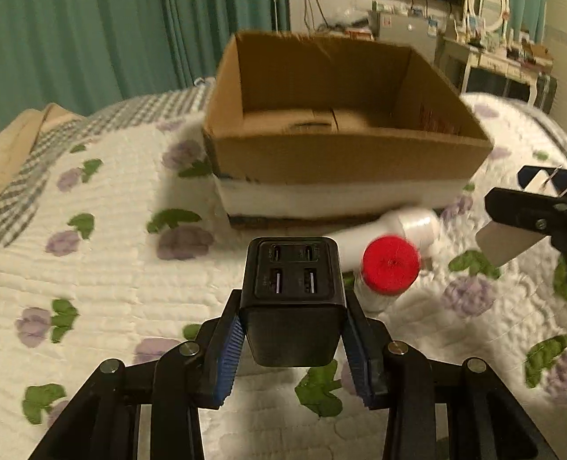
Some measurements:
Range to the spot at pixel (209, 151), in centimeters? approximately 16.2 centimeters
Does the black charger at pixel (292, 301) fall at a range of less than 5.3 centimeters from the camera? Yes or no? no
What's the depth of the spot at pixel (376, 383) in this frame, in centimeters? approximately 6.3 centimeters
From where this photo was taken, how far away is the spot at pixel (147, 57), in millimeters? approximately 1366 millimeters
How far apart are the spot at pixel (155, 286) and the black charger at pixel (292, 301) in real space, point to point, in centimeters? approximately 15.2 centimeters
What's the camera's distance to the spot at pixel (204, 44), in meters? approximately 1.671 meters
